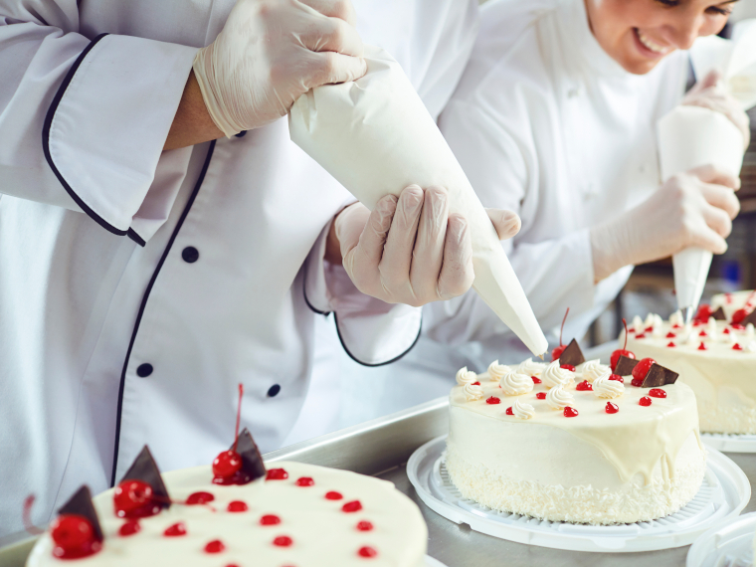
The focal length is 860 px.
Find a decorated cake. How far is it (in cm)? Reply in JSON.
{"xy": [236, 519], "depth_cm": 62.1}
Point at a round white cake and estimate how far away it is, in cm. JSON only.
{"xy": [573, 445], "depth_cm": 75.7}
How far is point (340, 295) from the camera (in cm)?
98.4
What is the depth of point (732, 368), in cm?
95.1
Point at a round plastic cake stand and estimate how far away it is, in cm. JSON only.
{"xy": [583, 537], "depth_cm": 71.2}
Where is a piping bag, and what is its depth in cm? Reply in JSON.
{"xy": [405, 156], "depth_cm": 70.7}
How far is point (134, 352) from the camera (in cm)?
86.0
